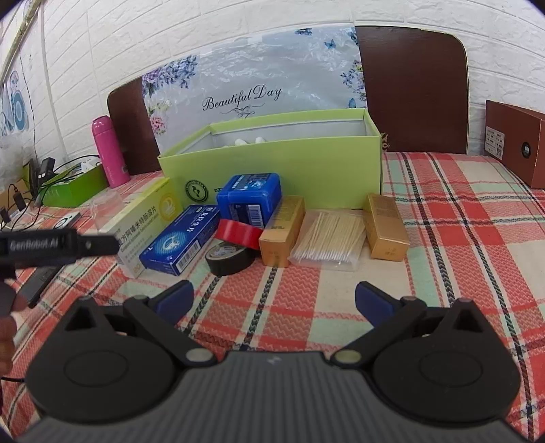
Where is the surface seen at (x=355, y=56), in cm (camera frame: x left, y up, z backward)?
(-14.4, 29.2, -36.1)

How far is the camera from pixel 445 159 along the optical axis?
350mm

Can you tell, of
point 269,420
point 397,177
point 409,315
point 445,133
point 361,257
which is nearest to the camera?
point 269,420

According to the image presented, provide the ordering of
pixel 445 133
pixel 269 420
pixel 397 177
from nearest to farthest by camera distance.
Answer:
pixel 269 420, pixel 397 177, pixel 445 133

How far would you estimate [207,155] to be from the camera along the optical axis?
289mm

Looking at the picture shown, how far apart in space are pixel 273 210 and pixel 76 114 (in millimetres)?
836

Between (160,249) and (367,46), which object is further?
(367,46)

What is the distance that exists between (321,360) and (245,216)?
0.693ft

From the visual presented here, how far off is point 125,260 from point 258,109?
1.210ft

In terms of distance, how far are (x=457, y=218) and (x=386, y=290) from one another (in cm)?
14.4

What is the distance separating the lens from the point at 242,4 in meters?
0.365

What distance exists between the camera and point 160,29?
42.1 cm

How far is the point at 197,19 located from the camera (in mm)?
397

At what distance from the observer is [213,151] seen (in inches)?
11.21

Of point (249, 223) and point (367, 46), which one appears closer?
point (249, 223)

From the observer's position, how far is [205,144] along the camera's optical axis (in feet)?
1.377

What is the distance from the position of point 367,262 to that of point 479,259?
0.385 ft

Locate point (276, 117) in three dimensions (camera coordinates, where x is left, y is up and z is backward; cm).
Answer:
(-0.4, 17.2, -39.5)

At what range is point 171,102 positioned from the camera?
493 millimetres

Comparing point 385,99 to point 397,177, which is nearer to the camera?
point 397,177

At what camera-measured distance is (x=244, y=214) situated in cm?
25.8

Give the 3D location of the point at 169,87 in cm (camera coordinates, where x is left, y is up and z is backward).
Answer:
(23.3, 30.0, -47.5)

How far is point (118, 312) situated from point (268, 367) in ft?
0.197
